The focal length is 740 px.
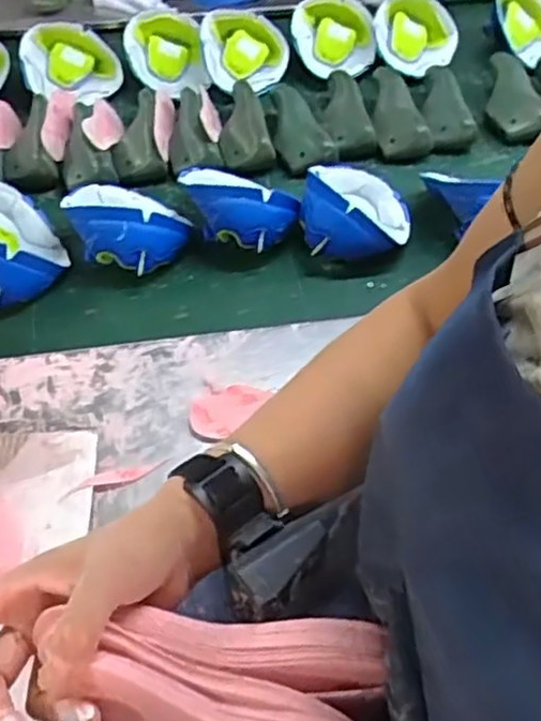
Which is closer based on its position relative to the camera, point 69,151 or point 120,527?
point 120,527

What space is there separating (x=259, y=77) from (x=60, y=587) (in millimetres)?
1017

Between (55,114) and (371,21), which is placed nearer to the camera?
(55,114)

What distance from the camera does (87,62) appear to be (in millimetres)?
1189

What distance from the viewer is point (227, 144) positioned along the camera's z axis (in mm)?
1018

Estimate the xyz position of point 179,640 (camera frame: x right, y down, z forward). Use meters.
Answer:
(-0.046, 0.141, 0.374)

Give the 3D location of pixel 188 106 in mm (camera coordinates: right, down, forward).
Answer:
(-117, -360, 1033)

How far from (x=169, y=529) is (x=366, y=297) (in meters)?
0.511

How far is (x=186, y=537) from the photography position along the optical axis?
400mm

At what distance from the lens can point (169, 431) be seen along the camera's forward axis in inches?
27.05

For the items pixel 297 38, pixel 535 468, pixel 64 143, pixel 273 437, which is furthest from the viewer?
pixel 297 38

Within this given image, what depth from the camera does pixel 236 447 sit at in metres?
0.436

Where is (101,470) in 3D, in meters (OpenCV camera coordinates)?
(-0.150, 0.097, 0.646)

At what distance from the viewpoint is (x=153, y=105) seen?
1.064 metres

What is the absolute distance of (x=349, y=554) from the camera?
50.0cm

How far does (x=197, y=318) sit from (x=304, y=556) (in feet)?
1.444

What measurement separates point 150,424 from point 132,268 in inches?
9.32

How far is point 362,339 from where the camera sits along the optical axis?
48.0cm

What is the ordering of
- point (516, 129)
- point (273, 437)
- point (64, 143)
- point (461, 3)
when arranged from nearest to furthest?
1. point (273, 437)
2. point (64, 143)
3. point (516, 129)
4. point (461, 3)

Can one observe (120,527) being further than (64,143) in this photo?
No

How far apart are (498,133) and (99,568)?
96.8cm

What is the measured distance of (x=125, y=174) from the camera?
0.999 metres

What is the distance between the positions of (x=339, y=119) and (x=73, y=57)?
1.514 ft
